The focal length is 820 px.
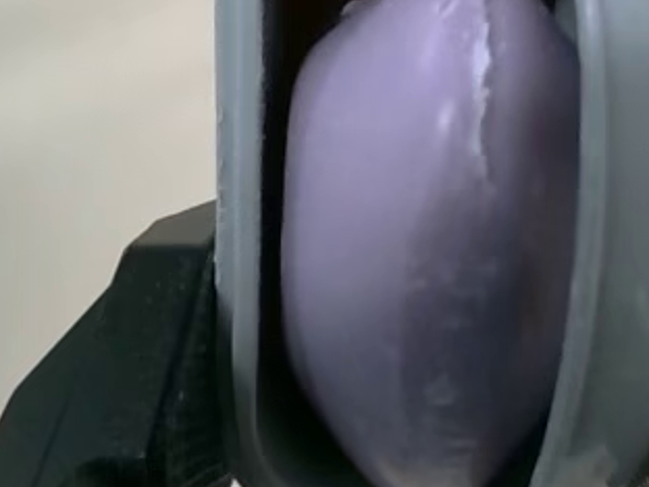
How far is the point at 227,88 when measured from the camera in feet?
0.204

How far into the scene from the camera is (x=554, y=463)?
6.3 centimetres

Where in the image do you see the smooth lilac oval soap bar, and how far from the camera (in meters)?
(421, 219), 0.056 meters

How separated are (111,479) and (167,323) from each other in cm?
1.2

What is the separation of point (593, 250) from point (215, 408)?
0.110 ft

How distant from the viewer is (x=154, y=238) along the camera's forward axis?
0.075m

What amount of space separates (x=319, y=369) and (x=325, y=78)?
2.2 centimetres

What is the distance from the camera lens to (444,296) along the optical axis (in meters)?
0.057

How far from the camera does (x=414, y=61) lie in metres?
0.057

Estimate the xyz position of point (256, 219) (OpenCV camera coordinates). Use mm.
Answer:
(-5, -2, 65)

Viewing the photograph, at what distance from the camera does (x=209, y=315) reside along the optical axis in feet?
0.224

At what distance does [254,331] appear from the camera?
0.067 meters

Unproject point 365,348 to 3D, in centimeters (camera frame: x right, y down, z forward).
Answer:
(0.3, 0.8, 6.1)

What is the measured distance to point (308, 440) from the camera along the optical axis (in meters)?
0.072
